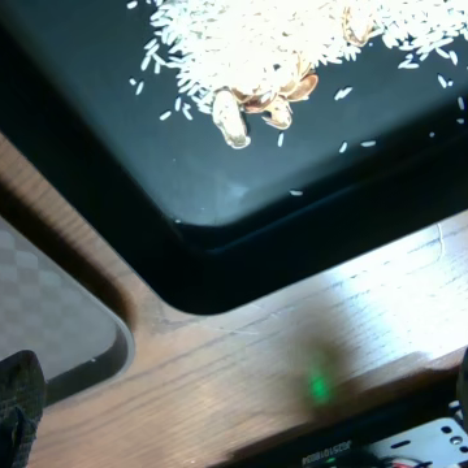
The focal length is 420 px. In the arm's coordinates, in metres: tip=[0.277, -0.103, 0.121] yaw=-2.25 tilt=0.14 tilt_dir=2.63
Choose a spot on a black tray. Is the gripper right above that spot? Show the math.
Black tray: pixel (186, 202)
Spot straight below the gripper: (236, 157)
Gap right in the image ≈ -0.027 m
Gap up in the image ≈ -0.026 m
Image right, in the arm's axes = (cos(yaw), sin(yaw)) = (cos(-2.25), sin(-2.25)) = (-0.628, -0.778)
Image up, in the arm's axes = (-sin(yaw), cos(yaw)) = (0.778, -0.628)
Move = gap right × image right + gap up × image up = -0.027 × (-0.628, -0.778) + (-0.026) × (0.778, -0.628) = (-0.003, 0.037) m
Target = tip + move = (0.277, -0.103) + (-0.003, 0.037) = (0.274, -0.066) m
Distance to move = √((-0.003)² + 0.037²) = 0.037 m
Lined up (within 0.02 m)? 0.037 ≥ 0.02, so no
